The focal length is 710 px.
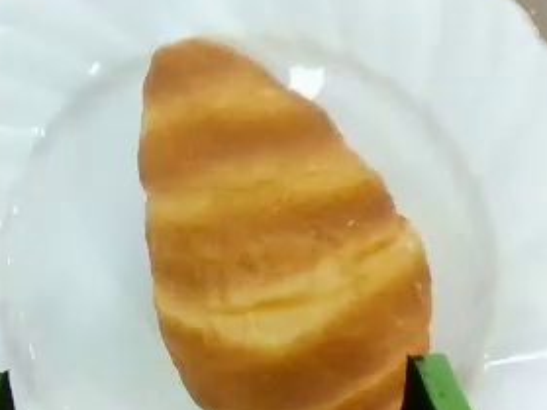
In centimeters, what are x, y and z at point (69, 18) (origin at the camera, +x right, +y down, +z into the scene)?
(-5.4, -5.0, 17.9)

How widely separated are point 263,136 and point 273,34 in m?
0.035

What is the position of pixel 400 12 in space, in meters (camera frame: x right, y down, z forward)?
(0.035, -0.050, 0.181)

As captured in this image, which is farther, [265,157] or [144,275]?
[144,275]

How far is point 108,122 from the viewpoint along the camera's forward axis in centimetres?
19.0

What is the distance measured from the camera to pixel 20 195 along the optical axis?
0.193 metres

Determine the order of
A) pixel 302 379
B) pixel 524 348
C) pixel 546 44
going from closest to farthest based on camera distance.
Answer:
pixel 302 379, pixel 546 44, pixel 524 348

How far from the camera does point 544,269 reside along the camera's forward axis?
19.6 cm

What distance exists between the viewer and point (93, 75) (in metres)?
0.186

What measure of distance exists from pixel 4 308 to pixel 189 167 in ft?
0.264

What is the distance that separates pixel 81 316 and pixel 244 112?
8.4 centimetres

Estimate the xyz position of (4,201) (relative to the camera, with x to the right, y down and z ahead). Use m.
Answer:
(-0.077, -0.001, 0.193)

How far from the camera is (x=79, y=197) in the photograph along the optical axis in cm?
19.5

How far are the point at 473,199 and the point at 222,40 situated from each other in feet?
0.269

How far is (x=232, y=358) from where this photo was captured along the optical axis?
16.0cm

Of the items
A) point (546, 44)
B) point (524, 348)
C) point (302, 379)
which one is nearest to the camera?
point (302, 379)

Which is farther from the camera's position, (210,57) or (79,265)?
(79,265)

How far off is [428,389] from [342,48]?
0.313 feet

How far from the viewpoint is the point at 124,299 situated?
0.202 m

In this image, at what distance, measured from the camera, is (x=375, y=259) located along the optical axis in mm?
166

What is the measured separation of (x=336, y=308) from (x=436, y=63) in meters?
0.072

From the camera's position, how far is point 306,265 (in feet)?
0.530

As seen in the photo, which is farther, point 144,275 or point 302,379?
point 144,275
